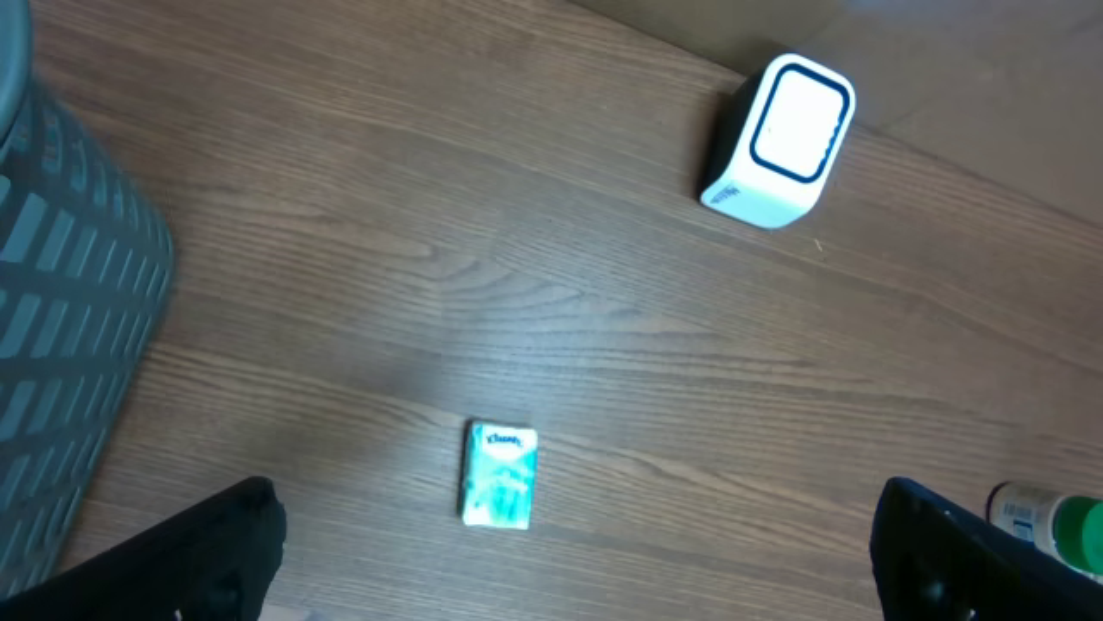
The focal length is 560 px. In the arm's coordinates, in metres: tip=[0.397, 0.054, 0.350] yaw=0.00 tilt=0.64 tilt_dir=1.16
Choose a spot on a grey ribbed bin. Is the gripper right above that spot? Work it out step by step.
Grey ribbed bin: pixel (87, 250)
Where the gripper would land: (423, 408)
Gap right in the picture ~ -0.161 m
Gap up in the picture ~ 0.077 m
Picture right, in the arm's axes = (cos(yaw), sin(yaw)) = (cos(0.00), sin(0.00)) = (1.000, 0.000)
Picture up, in the arm's axes = (-sin(yaw), cos(yaw)) = (0.000, 1.000)
Move = gap right * picture right + gap up * picture up = -0.161 * (1.000, 0.000) + 0.077 * (0.000, 1.000) = (-0.161, 0.077) m
Target = tip + move = (0.397, 0.054) + (-0.161, 0.077) = (0.236, 0.131) m
Distance to move = sqrt((-0.161)**2 + 0.077**2) = 0.178 m
Lined up (within 0.02 m)? 0.178 >= 0.02, so no
